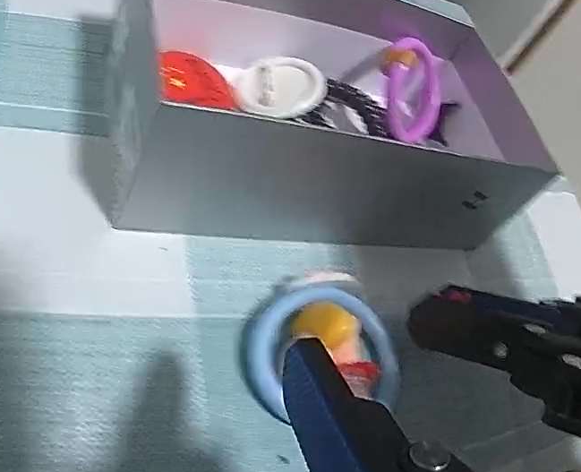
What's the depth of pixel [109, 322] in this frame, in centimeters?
16.5
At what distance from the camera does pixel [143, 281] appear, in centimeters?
17.9
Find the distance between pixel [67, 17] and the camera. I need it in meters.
0.228
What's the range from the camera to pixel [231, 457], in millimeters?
163
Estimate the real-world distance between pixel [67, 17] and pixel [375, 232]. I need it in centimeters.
16.9
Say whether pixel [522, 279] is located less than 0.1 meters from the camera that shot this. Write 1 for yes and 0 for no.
0
